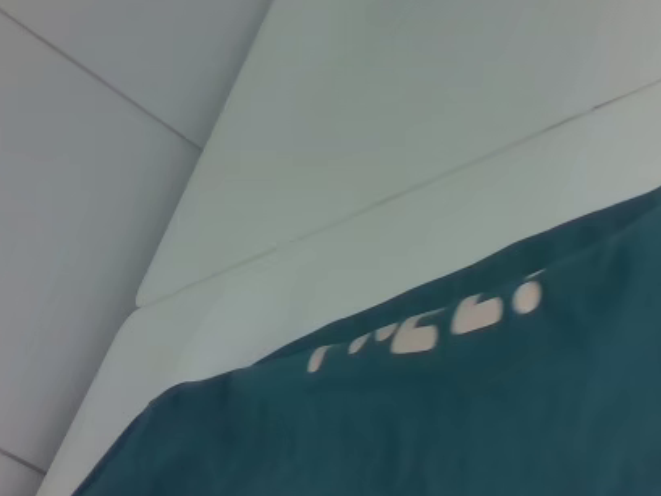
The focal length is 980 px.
> Which would the camera see as farther away: the spot at <144, 367> or the spot at <76, 152>?
The spot at <76, 152>.
> please estimate depth for the spot at <475, 475>
41.8 cm.
> So how far away from us is the spot at <97, 425> in this picture?
85.2 cm.
> Is the spot at <627, 75> or the spot at <68, 55> the nearer one?
The spot at <627, 75>.
> Give me the depth of the spot at <652, 184>.
43.4 cm.
